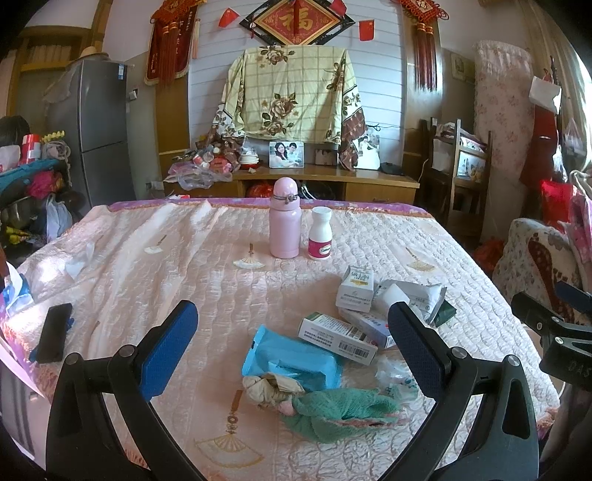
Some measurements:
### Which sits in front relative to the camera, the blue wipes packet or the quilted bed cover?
the blue wipes packet

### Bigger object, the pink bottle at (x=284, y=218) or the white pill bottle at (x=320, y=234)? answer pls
the pink bottle

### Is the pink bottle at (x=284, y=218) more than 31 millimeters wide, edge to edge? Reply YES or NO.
YES

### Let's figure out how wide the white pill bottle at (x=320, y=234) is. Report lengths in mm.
about 47 millimeters

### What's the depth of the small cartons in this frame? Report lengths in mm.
about 257 millimeters

